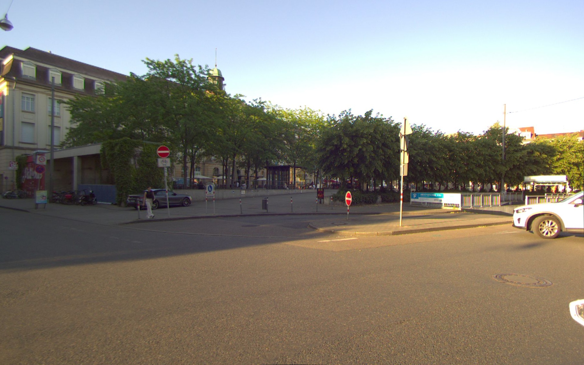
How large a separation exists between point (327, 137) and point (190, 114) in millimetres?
13947

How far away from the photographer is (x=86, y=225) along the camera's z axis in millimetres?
12310

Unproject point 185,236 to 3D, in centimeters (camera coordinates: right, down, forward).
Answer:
(-358, 163, 987)

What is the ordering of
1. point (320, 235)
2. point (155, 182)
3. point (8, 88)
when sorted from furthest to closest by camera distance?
1. point (8, 88)
2. point (155, 182)
3. point (320, 235)

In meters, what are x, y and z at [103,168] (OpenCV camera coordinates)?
(-19.52, -1.56, 30.61)

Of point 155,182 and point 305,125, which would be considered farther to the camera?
point 305,125

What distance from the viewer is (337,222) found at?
40.3 ft

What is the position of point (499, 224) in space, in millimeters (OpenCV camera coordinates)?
(9261, 1699, 13511)

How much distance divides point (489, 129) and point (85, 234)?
40413mm

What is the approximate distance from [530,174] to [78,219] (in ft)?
136

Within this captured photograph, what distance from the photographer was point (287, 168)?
194 feet

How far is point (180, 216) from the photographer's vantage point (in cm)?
1536

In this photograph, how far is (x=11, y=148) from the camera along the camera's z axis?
4650 cm

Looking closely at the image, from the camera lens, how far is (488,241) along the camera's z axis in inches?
340

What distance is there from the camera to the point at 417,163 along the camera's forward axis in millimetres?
30229

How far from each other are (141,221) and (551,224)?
1598 centimetres

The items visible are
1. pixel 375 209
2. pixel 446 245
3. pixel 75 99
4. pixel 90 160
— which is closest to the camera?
pixel 446 245

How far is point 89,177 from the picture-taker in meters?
29.6

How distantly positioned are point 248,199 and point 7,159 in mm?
44314

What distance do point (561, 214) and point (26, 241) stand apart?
51.8ft

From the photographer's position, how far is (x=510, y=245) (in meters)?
8.08

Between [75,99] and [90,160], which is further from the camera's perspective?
[75,99]

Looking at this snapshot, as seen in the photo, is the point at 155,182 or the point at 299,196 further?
the point at 299,196
